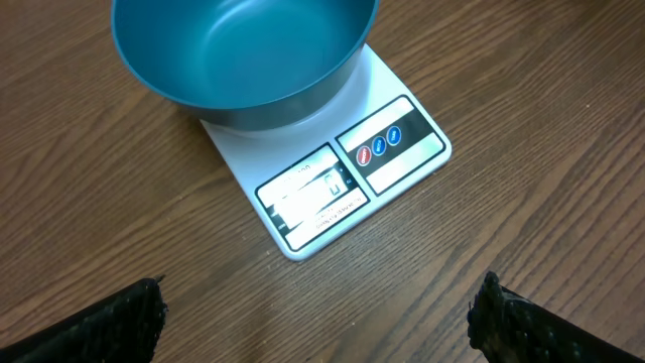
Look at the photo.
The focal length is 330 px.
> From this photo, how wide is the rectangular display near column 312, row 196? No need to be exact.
About 7 centimetres.
